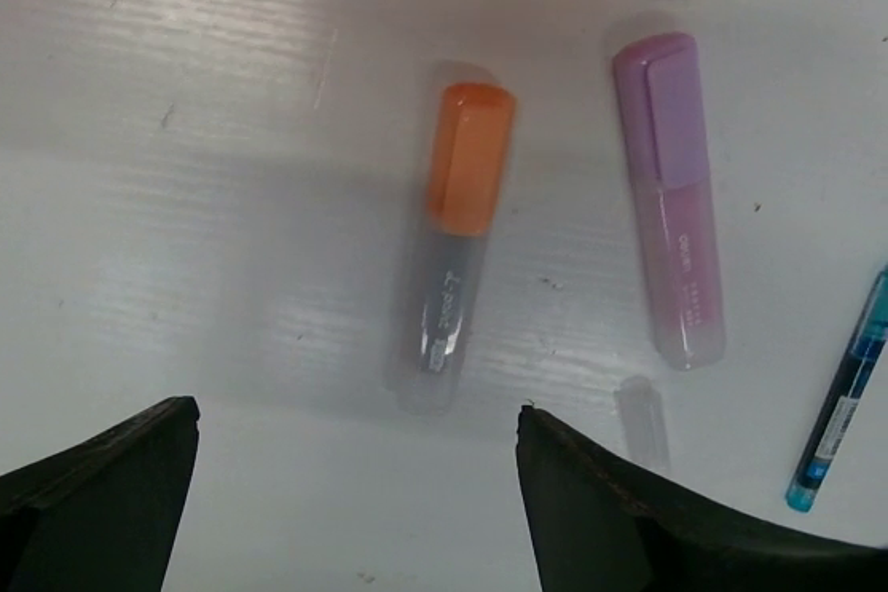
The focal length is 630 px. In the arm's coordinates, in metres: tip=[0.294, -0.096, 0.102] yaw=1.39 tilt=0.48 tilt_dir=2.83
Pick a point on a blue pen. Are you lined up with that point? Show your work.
Blue pen: at (868, 340)
Going straight down, the gripper lands at: (347, 296)
Offset right in the picture ≈ 0.204 m
Offset up in the picture ≈ -0.019 m
Picture right, in the arm's axes = (cos(yaw), sin(yaw)) = (cos(1.39), sin(1.39)) = (0.180, 0.984)
Picture up, in the arm's axes = (-sin(yaw), cos(yaw)) = (-0.984, 0.180)
Move = offset right · picture right + offset up · picture up = 0.204 · (0.180, 0.984) + (-0.019) · (-0.984, 0.180) = (0.055, 0.197) m
Target = tip + move = (0.294, -0.096) + (0.055, 0.197) = (0.349, 0.101) m
Length of the move = √(0.055² + 0.197²) = 0.205 m
Lined up (within 0.02 m)? 0.205 ≥ 0.02, so no
